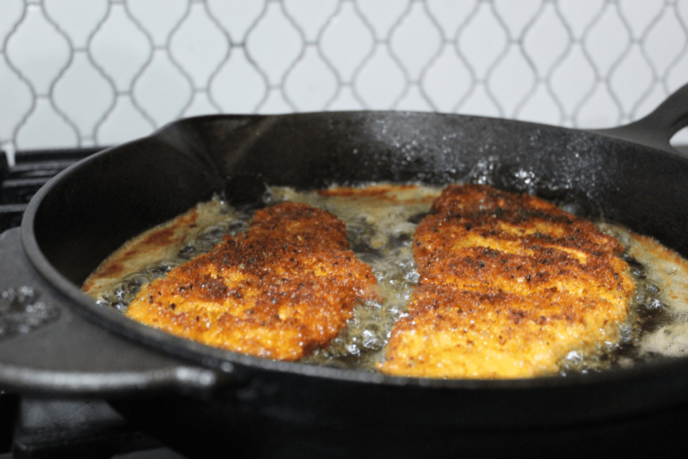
How wide must the gripper open to fit around the breaded chicken cutlet at column 507, row 288? Answer in m. Answer: around 0.103 m
